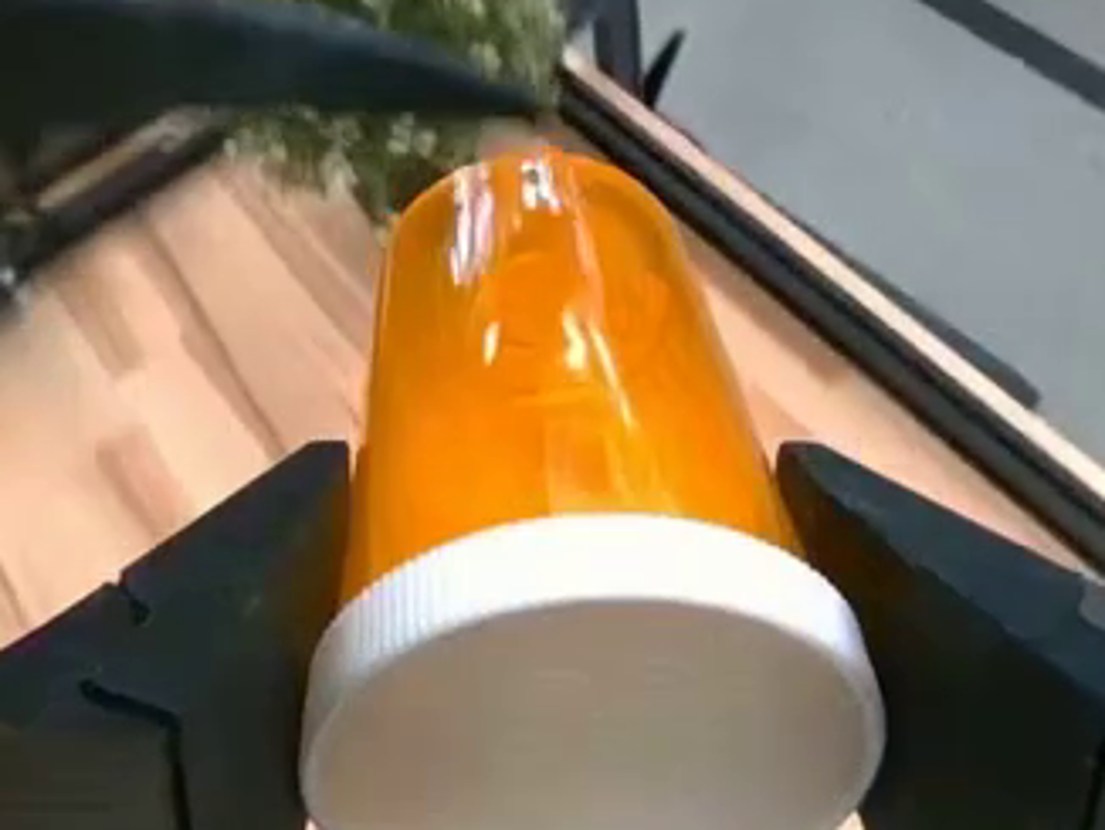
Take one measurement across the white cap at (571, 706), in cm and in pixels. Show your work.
Actual span ~ 4.3 cm
Edges: (310, 706), (879, 706)
Span in pixels = 879 - 310 = 569 px
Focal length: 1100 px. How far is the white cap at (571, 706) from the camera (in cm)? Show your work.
Depth = focal length * actual span / span in pixels = 1100 * 4.3 / 569 = 8.3 cm
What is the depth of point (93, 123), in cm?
14.5
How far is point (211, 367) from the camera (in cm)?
59.4
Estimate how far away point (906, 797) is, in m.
0.08
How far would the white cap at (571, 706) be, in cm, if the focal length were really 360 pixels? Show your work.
Depth = focal length * actual span / span in pixels = 360 * 4.3 / 569 = 2.7 cm
